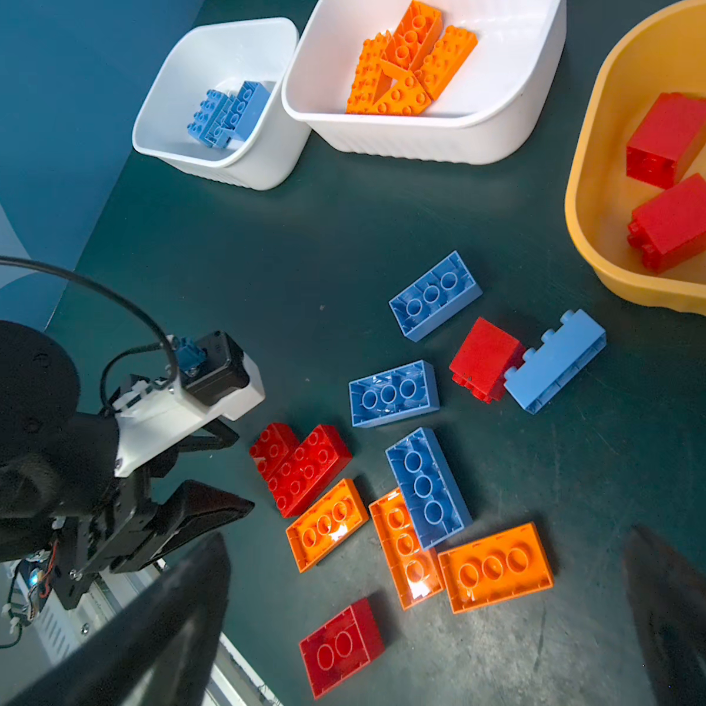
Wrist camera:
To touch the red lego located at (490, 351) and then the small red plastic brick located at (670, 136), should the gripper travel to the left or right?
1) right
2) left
1
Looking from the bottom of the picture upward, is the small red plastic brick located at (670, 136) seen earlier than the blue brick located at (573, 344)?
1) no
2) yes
1
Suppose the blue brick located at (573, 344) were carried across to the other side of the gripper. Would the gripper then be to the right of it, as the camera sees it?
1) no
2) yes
2
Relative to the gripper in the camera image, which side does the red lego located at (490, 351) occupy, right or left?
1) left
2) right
2
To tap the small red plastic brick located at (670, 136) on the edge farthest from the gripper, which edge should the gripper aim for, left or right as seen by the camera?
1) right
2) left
1
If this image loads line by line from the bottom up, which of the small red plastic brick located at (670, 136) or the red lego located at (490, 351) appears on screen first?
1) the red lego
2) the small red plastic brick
1
